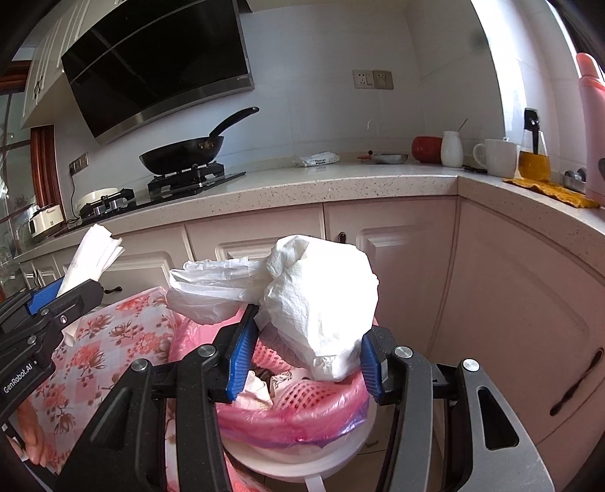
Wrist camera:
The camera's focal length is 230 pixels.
<question>I want to know how far the open bin seen at (302, 413) is from the camera. Tell me briefly.</question>
<answer>About 6.1 inches.</answer>
<question>What's the depth of the crumpled white plastic bag seen at (321, 295) in this frame? Tell me briefly.</question>
<answer>Close to 3.5 inches.</answer>
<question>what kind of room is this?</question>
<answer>it's a kitchen with light-coloured cabinets and a speckled countertop.</answer>
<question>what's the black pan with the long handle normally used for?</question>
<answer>frying or cooking food</answer>
<question>what is distance between the crumpled white plastic bag seen at (321, 295) and the open bin seen at (302, 413)
Tell me briefly.</question>
<answer>It's about 5.1 inches.</answer>
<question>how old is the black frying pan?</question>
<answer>can't tell from the photo</answer>
